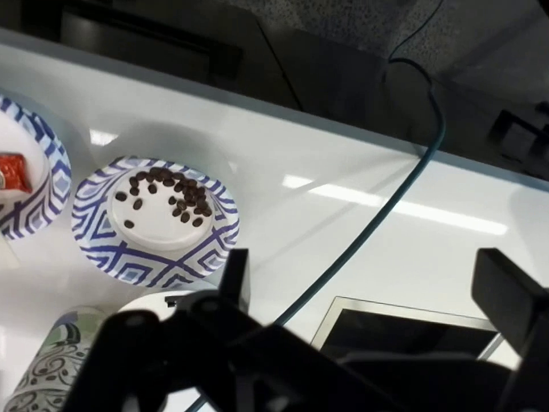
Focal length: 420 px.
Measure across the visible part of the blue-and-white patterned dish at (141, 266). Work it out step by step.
Real span ~ 14.8 cm
Edge pixels: (72, 209), (236, 237)
Span in the image = sqrt((236 - 72)**2 + (237 - 209)**2) = 166 px
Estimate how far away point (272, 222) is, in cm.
44.5
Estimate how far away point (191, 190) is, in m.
0.41
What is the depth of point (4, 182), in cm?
37.2
